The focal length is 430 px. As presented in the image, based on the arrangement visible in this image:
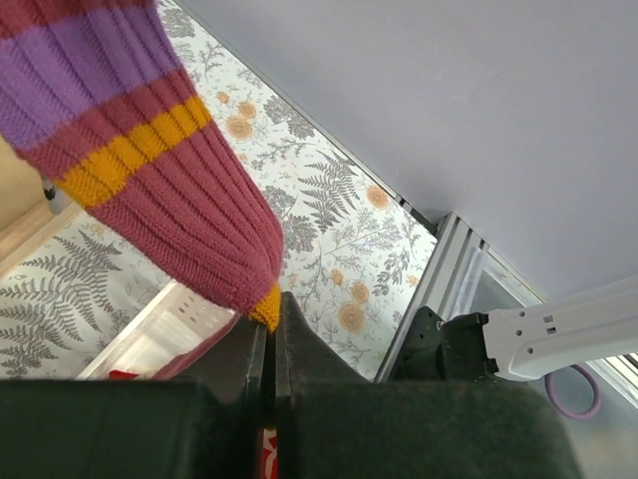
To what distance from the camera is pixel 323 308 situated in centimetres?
54.2

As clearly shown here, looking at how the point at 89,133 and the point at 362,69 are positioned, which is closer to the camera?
the point at 89,133

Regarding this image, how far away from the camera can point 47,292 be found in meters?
0.384

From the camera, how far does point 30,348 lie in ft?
1.175

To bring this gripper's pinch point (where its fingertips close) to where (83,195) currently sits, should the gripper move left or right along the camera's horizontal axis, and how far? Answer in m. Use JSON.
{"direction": "left", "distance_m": 0.042}

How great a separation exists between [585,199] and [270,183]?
46.2cm

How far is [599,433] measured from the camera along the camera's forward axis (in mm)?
712

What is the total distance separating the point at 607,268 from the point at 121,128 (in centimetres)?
79.6

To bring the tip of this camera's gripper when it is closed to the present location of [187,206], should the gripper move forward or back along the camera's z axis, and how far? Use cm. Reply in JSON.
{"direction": "back", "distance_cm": 3.0}

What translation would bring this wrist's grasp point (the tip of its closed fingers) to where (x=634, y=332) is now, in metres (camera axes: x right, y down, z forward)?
(0.257, 0.052, 0.200)

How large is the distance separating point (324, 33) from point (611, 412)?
0.775 metres

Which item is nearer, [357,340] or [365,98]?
[357,340]

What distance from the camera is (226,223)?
4.88 inches

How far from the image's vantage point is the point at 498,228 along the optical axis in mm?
753

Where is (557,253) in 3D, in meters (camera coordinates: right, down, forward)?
(0.390, 0.024, 0.737)

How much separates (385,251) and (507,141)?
24.2 cm

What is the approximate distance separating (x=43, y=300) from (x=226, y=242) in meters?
0.353

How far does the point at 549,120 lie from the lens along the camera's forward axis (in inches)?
24.05

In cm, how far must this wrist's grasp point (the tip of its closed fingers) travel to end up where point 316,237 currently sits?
44.0

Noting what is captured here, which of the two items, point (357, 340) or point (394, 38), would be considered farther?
point (394, 38)

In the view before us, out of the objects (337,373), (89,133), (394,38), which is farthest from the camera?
(394,38)

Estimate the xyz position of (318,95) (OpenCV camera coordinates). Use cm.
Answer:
(-0.2, -23.7, 70.9)

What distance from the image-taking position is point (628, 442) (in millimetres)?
737

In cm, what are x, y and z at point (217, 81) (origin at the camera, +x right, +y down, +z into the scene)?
(-15.0, -23.3, 62.1)

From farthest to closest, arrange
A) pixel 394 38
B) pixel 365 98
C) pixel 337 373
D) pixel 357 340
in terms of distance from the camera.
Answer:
pixel 365 98 → pixel 394 38 → pixel 357 340 → pixel 337 373

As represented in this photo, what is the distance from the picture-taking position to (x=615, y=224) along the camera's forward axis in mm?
664

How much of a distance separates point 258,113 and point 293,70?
12.0 centimetres
